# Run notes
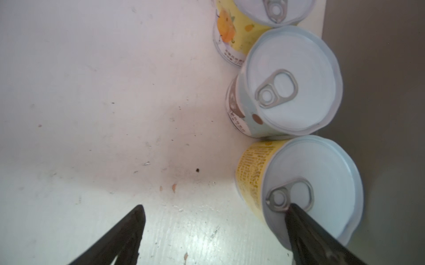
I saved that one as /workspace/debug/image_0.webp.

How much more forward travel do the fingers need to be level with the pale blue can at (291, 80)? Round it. around 5 cm
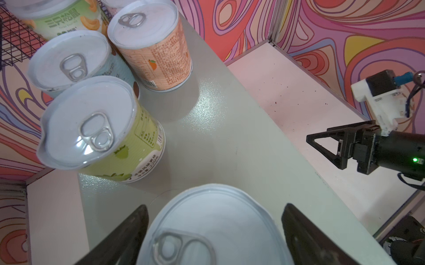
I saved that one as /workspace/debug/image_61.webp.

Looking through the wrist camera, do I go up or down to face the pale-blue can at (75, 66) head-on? up
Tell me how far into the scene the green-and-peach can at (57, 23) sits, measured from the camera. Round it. around 15 cm
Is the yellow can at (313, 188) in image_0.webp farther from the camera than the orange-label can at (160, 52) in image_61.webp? no
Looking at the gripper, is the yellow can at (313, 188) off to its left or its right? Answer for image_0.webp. right
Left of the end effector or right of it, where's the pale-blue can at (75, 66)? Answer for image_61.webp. left
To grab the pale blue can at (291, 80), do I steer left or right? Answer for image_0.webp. right
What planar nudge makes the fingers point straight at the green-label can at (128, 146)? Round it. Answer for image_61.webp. left 6 cm, up 3 cm
